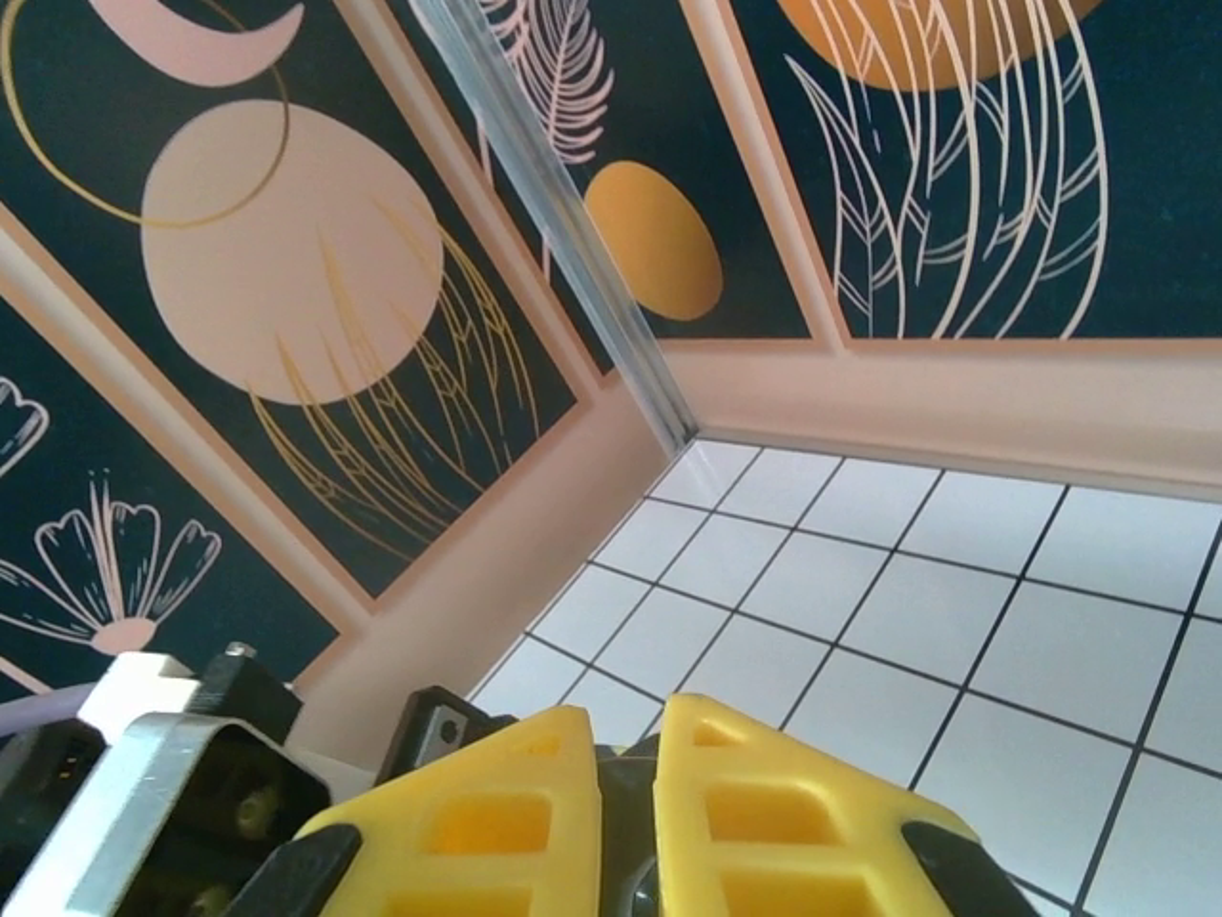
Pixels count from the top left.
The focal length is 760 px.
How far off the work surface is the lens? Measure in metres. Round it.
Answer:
0.47 m
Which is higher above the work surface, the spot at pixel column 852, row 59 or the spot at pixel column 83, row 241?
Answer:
The spot at pixel column 83, row 241
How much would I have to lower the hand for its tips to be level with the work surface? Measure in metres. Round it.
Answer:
0.39 m
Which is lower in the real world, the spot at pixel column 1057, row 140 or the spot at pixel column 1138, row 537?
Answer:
The spot at pixel column 1138, row 537
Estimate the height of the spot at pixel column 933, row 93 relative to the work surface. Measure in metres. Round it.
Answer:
0.30 m
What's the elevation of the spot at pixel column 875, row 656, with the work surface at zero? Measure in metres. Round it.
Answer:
0.00 m
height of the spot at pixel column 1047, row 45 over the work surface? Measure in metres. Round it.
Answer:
0.31 m
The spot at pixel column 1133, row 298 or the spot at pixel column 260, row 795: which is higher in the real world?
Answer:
The spot at pixel column 260, row 795
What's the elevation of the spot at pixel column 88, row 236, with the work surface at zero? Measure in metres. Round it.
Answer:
0.49 m
